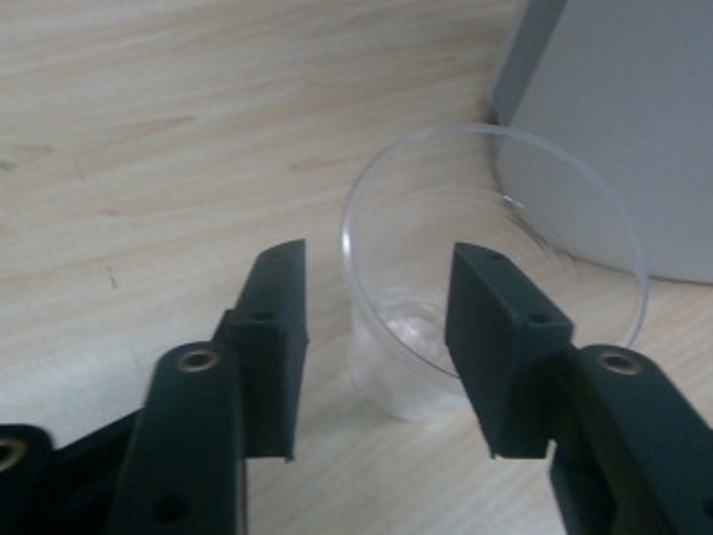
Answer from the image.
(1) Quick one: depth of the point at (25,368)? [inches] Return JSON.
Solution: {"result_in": 6.8}
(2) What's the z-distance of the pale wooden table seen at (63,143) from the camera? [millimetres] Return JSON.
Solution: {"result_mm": 235}
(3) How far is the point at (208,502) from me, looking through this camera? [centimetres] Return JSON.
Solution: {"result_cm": 4.9}
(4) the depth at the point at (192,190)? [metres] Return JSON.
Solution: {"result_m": 0.230}
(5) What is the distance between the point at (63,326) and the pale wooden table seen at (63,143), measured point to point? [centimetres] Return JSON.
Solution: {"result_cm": 10.4}
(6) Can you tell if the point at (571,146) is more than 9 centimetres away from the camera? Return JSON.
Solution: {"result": true}
